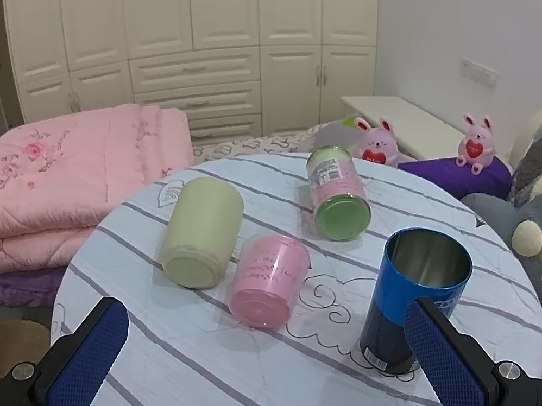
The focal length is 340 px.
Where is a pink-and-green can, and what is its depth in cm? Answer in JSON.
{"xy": [337, 194], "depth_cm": 36.4}
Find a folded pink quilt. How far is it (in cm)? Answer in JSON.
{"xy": [54, 182], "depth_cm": 83.7}
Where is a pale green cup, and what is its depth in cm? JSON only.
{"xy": [200, 240], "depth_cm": 31.3}
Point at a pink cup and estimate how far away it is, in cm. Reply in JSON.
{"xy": [269, 279], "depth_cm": 27.1}
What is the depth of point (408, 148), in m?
1.23
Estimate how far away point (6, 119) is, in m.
2.76
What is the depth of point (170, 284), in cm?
33.5
